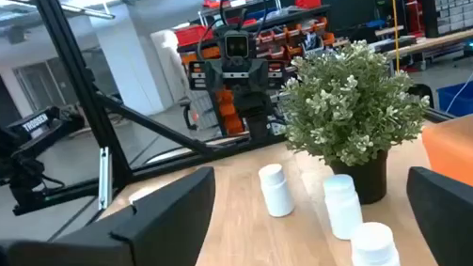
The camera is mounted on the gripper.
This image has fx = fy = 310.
1. how much to nudge the hand left or right for the plant seen at (351, 109)
A rough figure will do. Tell me briefly.
That's 7cm right.
2. find the forward offset of the plant seen at (351, 109) from the fingertips along the gripper's pointing direction
A rough figure will do. Tell me briefly.
Approx. 24cm.
